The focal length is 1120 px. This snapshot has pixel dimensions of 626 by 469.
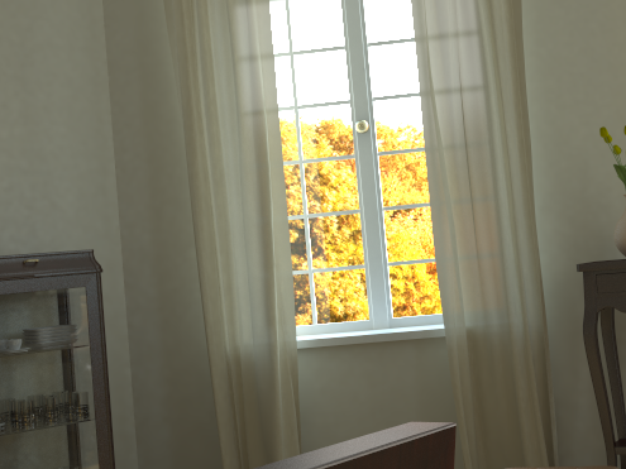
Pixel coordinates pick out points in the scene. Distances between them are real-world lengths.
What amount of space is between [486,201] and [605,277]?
0.68m

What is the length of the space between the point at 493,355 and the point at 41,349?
205 centimetres

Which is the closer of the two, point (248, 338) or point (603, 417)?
point (603, 417)

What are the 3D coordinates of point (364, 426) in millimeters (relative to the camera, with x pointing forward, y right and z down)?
(5536, 257, 941)

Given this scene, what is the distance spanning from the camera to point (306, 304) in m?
5.92

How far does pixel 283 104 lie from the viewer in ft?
19.5

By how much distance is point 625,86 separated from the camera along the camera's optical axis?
5322mm

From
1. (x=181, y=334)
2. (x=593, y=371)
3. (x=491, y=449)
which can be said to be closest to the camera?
(x=593, y=371)

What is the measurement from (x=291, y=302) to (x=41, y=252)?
1.24 meters

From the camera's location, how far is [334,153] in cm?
590

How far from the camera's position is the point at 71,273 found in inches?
198

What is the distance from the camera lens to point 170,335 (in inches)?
225

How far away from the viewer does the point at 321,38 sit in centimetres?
592

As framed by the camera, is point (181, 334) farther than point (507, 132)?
Yes

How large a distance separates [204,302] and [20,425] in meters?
1.04

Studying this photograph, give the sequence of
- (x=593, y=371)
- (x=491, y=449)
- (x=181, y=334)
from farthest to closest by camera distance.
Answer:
(x=181, y=334), (x=491, y=449), (x=593, y=371)

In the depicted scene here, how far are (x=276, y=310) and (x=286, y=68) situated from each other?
1.38 m

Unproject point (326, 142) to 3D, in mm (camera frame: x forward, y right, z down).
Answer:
(5905, 75, -487)

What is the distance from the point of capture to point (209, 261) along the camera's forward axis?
5.48m

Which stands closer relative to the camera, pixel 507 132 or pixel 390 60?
pixel 507 132

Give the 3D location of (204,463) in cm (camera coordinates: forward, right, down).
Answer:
(568, -54, 114)

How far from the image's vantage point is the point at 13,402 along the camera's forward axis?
484 cm

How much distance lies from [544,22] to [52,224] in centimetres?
260
